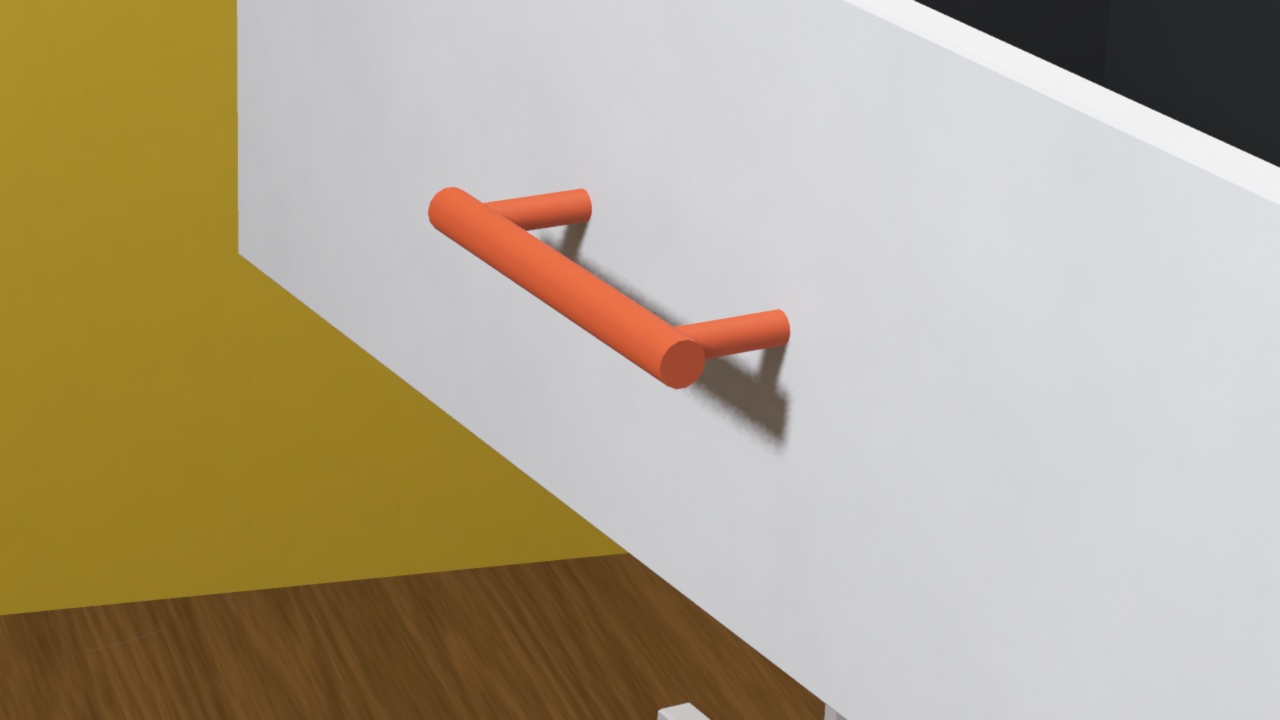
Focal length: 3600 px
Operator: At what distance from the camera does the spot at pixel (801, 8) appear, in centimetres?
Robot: 73.9 cm
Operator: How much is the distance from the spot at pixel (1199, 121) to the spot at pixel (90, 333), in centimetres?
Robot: 60.0 cm
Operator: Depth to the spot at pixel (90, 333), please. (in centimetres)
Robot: 154.3 cm
